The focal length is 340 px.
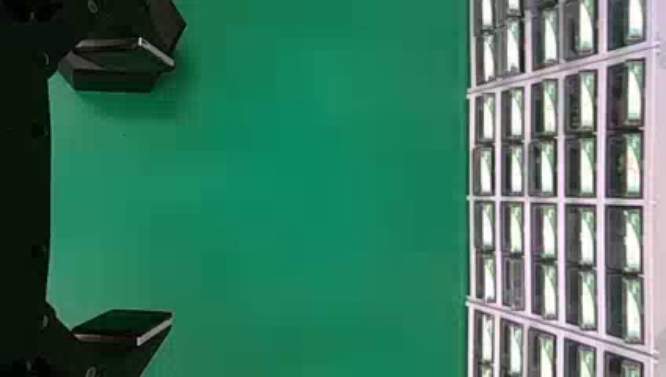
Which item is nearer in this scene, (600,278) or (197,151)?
(197,151)

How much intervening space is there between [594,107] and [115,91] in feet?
1.64

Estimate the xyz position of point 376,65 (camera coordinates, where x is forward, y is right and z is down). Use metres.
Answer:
(0.434, 0.053, -0.162)

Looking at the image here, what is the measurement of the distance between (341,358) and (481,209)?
297 millimetres

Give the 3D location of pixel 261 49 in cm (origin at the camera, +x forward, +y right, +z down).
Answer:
(34.6, -7.5, -14.6)

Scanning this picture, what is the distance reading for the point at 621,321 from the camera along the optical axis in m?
0.38

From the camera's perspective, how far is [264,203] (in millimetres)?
348

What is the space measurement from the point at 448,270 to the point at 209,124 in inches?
15.59

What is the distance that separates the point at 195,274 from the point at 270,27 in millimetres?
258

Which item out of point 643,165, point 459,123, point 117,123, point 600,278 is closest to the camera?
point 117,123

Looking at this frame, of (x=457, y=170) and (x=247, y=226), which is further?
(x=457, y=170)

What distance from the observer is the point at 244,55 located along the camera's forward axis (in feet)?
1.10

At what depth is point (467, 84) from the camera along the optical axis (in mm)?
537

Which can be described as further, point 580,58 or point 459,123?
point 459,123

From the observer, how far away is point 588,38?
39.9 centimetres

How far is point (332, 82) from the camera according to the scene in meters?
0.40

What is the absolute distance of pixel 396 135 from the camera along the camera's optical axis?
45.5cm

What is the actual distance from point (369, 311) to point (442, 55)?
38.2 cm

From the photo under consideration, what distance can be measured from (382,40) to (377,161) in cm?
15.8

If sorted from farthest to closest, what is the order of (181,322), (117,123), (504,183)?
(504,183) → (181,322) → (117,123)

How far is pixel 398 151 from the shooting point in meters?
0.46

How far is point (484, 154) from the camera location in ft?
1.67

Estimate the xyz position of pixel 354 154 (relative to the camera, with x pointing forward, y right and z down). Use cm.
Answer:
(41.4, 2.4, -4.5)
